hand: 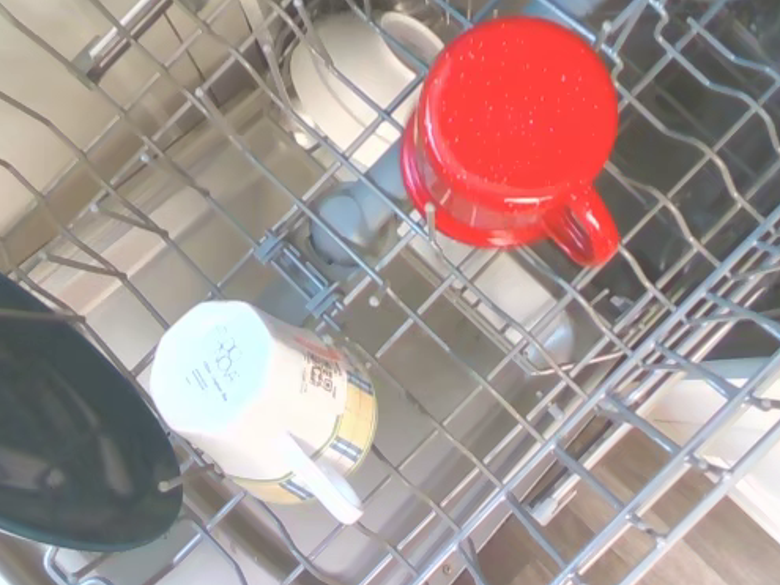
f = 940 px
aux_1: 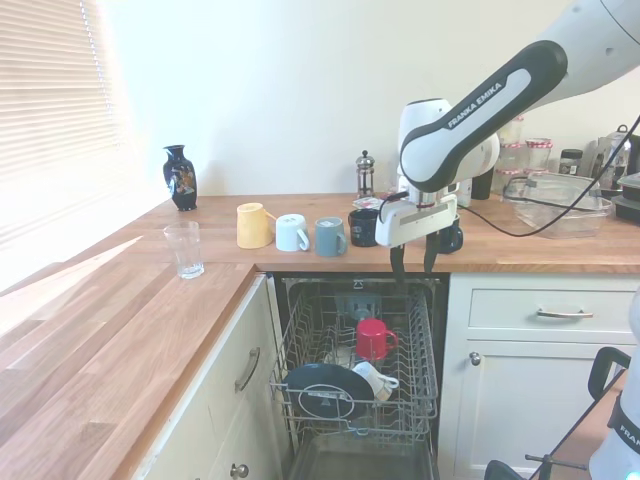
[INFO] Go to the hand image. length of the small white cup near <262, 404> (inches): 4
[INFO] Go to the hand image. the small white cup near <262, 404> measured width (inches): 3
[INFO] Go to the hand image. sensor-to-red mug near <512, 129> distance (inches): 15
